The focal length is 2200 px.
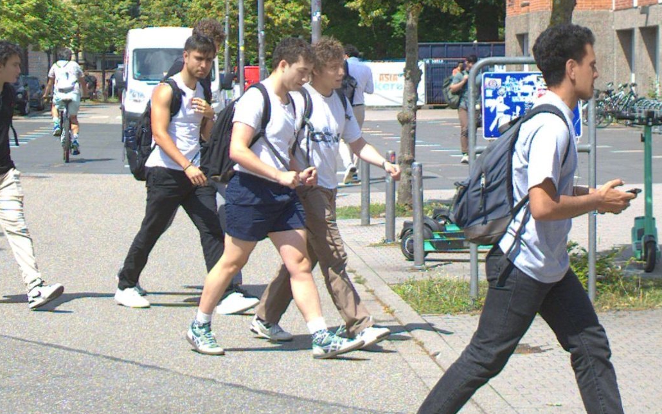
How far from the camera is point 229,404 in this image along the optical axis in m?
10.6

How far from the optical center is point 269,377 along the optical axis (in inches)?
459

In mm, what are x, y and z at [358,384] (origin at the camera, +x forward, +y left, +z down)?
(11494, -143, 913)

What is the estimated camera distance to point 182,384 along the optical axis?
11346 millimetres

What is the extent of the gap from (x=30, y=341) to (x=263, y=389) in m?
2.12

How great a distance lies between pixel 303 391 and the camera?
36.5 ft

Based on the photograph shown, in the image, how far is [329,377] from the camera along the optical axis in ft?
38.3

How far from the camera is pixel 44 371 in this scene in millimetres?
11484

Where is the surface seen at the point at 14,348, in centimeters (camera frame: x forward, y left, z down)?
(1253, 181, 80)

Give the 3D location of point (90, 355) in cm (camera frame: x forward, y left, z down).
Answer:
(1228, 134, 82)

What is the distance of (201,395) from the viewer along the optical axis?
430 inches

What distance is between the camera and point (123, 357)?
485 inches

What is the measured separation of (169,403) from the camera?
10.6 meters

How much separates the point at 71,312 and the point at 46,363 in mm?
2601

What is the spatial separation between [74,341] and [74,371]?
1.31 m
